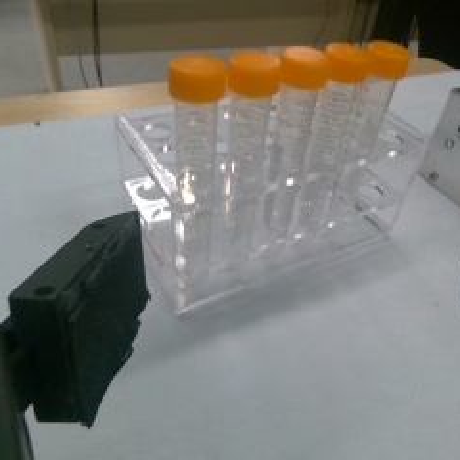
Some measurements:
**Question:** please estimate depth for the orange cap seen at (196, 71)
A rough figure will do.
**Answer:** around 6 inches

